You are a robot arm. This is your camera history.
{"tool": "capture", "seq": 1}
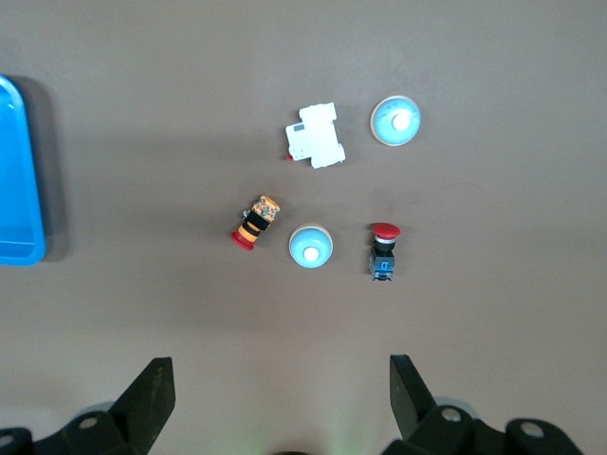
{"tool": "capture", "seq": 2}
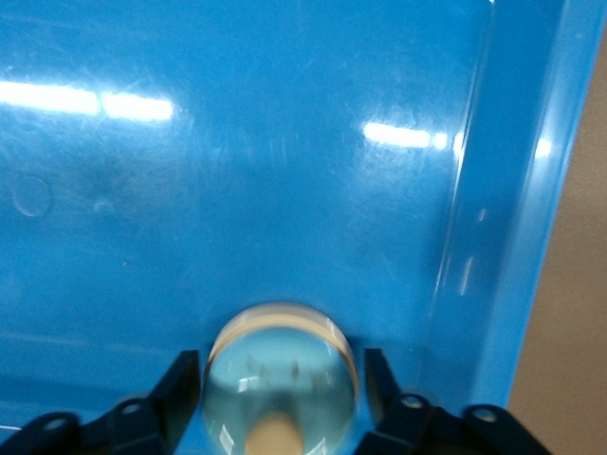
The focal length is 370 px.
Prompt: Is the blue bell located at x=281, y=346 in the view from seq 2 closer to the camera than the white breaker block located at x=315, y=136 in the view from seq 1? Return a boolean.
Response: true

